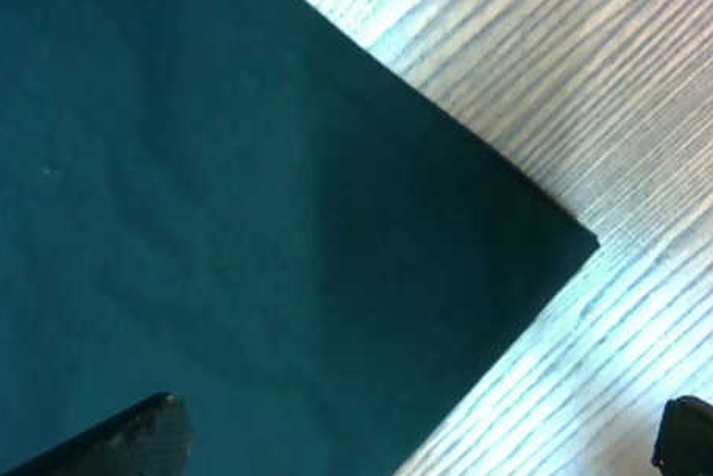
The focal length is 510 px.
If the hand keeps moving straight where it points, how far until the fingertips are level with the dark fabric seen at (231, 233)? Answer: 145 mm
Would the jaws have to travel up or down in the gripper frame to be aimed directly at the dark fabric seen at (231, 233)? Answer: down
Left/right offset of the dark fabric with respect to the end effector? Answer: 91 mm to the left
